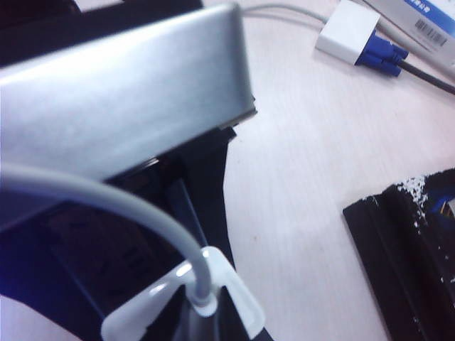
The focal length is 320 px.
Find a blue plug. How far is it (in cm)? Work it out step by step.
Location: (378, 55)
Opposite edges: (365, 47), (396, 65)
Size in pixels = sqrt((396 - 365)**2 + (65 - 47)**2) = 36 px
True size ~ 2.8 cm
Depth = focal length * true size / size in pixels = 320 * 2.8 / 36 = 24.9 cm
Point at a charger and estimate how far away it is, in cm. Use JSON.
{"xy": [142, 312], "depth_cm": 9.5}
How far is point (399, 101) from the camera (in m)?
0.254
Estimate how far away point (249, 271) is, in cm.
19.8
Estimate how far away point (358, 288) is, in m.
0.198
